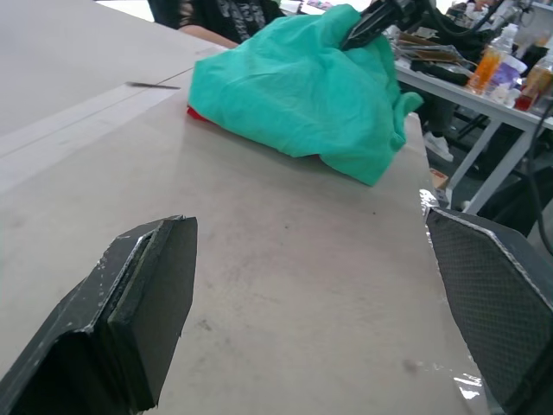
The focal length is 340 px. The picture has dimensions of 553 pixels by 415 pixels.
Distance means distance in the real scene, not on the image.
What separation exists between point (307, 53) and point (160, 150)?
0.204m

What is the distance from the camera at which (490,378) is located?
7.0cm

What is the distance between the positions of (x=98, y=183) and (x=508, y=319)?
0.291 m

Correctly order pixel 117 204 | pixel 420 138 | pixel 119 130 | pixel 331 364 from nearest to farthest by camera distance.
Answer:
pixel 331 364
pixel 117 204
pixel 119 130
pixel 420 138

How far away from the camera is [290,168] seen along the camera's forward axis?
379 millimetres

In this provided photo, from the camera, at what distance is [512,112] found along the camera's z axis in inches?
41.03

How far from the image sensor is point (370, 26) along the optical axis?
402mm

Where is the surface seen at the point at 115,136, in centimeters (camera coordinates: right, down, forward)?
(-16.7, -7.2, 34.8)

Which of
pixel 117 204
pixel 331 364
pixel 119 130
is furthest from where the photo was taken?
pixel 119 130

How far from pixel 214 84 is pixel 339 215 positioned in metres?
0.191

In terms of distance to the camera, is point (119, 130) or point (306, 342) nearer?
point (306, 342)

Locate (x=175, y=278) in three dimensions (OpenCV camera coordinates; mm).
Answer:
(-23, 17, 78)

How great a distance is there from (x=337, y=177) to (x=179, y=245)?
0.321 m

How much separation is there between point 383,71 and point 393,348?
332mm

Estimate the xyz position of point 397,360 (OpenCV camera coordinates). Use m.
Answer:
(0.074, 0.096, 0.210)

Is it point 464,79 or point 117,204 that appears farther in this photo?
point 464,79

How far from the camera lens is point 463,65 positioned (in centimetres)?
113.8

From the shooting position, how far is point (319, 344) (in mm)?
206

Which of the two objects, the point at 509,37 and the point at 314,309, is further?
the point at 509,37

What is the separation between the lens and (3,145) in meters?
0.291

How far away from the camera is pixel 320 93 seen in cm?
37.9

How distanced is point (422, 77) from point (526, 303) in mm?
1175

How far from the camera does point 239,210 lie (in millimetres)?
295
